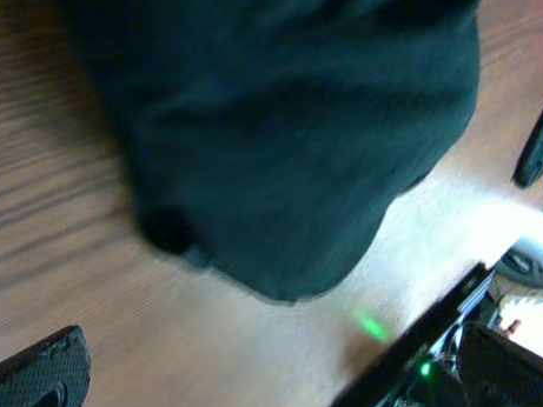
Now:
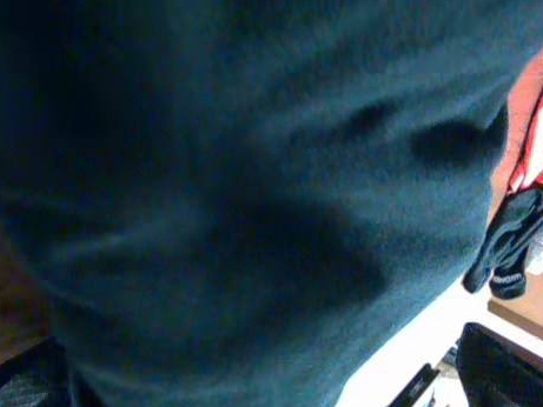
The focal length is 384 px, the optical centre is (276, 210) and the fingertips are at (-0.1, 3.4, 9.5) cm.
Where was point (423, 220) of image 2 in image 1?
[407, 78]
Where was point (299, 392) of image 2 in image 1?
[322, 215]
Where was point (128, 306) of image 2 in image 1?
[188, 141]
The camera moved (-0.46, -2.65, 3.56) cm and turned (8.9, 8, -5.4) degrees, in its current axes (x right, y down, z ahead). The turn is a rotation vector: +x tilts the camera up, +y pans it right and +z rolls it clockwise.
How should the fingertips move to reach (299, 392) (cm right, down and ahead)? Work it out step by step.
Match in image 1: (322, 215)
Lens distortion: small
Corrected for the turn = (322, 215) rotated by (-8.9, -8, 5.4) degrees = (265, 277)
Parallax in y = 277 − 392 = -115 px
Pixels from centre = 277 − 210 = 67 px
Depth = (focal length × move down − pixels from centre × move ahead) ÷ parallax = (384 × (-2.65) − 67 × 3.56) ÷ (-115) = (-1017.6 − 238.52) ÷ (-115) = -1256.12 ÷ (-115) = 10.9 cm
Right of the camera = (x − centre x) × depth ÷ focal length = (299 − 276) × 10.9 ÷ 384 = 0.7 cm
Down from the camera = (y − centre y) × depth ÷ focal length = (392 − 210) × 10.9 ÷ 384 = 5.2 cm
Offset = (right, down, depth) − fingertips = (0.7, 5.2, 10.9) − (-0.1, 3.4, 9.5) = (0.8, 1.8, 1.4) cm
Between the fingers? no
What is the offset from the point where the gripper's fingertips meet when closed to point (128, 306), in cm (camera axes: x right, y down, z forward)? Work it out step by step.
Match in image 1: (188, 141)
Lens distortion: small
Corrected for the turn = (188, 141) rotated by (-8.9, -8, 5.4) degrees = (136, 189)
Parallax in y = 189 − 306 = -117 px
Pixels from centre = 189 − 210 = -21 px
Depth = (focal length × move down − pixels from centre × move ahead) ÷ parallax = (384 × (-2.65) − (-21) × 3.56) ÷ (-117) = (-1017.6 − (-74.76)) ÷ (-117) = -942.84 ÷ (-117) = 8.1 cm
Right of the camera = (x − centre x) × depth ÷ focal length = (128 − 276) × 8.1 ÷ 384 = -3.1 cm
Down from the camera = (y − centre y) × depth ÷ focal length = (306 − 210) × 8.1 ÷ 384 = 2.0 cm
Offset = (right, down, depth) − fingertips = (-3.1, 2.0, 8.1) − (-0.1, 3.4, 9.5) = (-3.0, -1.4, -1.4) cm
Between the fingers? maybe
